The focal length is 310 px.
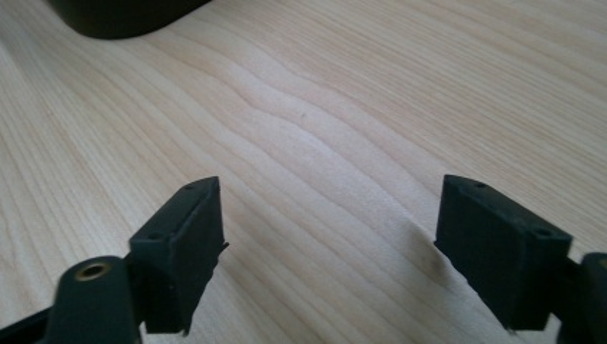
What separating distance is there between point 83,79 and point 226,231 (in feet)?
0.378

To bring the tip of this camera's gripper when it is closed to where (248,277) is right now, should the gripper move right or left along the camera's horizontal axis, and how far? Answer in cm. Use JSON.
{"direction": "left", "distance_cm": 2.7}

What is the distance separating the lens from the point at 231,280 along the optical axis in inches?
4.16

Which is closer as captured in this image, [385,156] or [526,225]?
[526,225]

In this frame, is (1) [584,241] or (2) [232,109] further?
(2) [232,109]

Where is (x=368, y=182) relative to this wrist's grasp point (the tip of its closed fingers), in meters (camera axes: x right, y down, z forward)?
(0.017, -0.002, 0.008)

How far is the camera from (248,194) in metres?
0.120

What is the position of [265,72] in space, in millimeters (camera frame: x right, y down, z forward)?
(-18, -49, 153)

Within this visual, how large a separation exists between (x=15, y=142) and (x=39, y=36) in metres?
0.075

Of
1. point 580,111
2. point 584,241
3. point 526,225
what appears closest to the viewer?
point 526,225

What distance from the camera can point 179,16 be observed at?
0.175 metres

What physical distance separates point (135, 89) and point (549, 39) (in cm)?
20.8

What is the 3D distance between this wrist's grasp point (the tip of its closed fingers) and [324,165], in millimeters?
16

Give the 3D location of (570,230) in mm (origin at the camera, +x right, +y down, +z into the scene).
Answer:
(95, 21, 109)

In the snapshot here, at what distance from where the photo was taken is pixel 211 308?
0.102m

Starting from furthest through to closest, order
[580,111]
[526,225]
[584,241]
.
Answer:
[580,111] → [584,241] → [526,225]

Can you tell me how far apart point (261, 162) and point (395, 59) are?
0.282ft

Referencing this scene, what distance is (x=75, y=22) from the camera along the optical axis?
0.163 m

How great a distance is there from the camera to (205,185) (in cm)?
8.2

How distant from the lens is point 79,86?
153 millimetres

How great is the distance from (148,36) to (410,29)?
0.466 ft

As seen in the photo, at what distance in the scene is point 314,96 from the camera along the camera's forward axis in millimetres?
144

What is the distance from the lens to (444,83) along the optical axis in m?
0.145

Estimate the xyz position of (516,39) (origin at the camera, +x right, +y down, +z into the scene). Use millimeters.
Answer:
(109, -67, 157)

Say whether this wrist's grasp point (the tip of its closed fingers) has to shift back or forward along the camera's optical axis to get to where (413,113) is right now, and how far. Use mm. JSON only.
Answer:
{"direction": "forward", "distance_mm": 24}

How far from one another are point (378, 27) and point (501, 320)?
14.7cm

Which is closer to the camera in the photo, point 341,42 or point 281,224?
point 281,224
